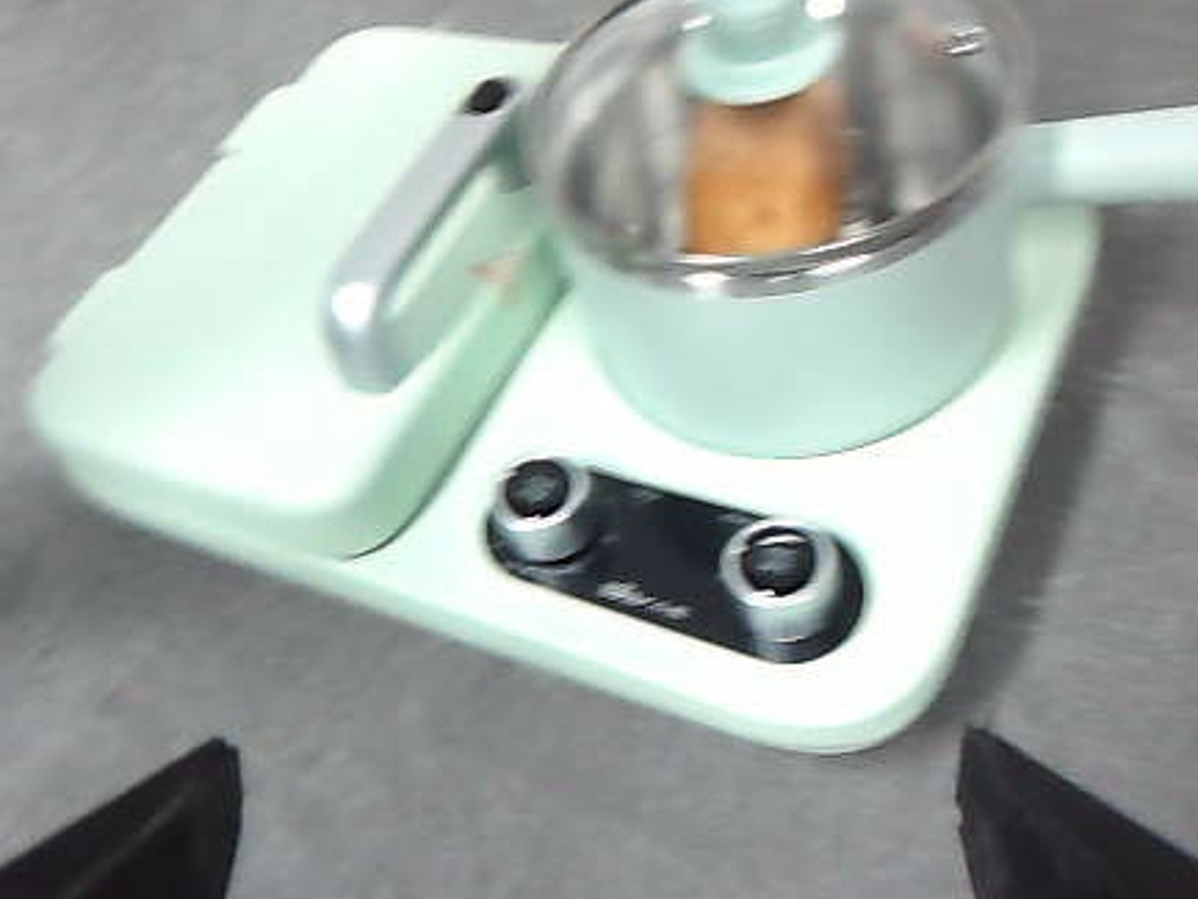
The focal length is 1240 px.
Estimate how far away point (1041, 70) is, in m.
0.595
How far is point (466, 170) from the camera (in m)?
0.446
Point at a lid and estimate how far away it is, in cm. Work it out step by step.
Position in the image: (922, 51)
Edges: (544, 191), (1027, 40)
Size in the image = √((1027 − 544)² + (191 − 40)²) = 506 px
Real size ≈ 15.6 cm
Depth = focal length × real size ÷ size in the image = 1240 × 15.6 ÷ 506 = 38.2 cm
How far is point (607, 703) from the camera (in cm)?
44.4
